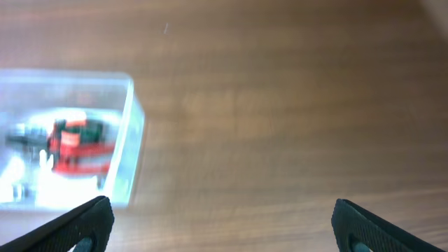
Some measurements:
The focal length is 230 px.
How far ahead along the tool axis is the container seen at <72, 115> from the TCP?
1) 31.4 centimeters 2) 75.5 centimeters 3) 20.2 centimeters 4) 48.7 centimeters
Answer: 1
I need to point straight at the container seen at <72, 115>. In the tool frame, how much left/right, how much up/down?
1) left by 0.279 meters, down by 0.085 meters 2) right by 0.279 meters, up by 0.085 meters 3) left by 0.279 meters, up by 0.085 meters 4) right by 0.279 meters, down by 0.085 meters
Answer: 1
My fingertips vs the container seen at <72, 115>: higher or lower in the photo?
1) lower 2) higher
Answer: 1
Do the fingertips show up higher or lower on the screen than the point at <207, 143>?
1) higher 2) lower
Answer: 2
